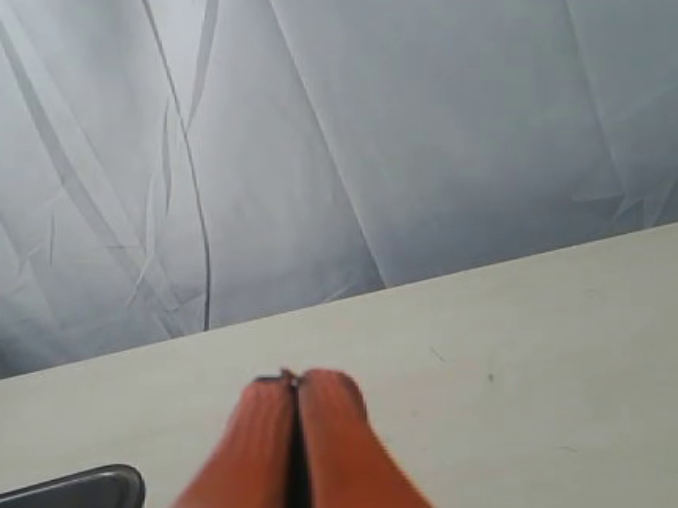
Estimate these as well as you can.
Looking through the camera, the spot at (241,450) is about 3.6 in away.
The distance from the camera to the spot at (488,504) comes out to 17.1 in.
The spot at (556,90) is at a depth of 28.5 in.
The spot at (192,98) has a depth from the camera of 32.0 in.
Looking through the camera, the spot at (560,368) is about 21.0 in away.
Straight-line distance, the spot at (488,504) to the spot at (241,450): 14.7 in.
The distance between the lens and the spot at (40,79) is 33.1 in.
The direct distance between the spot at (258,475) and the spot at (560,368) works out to 18.7 in.
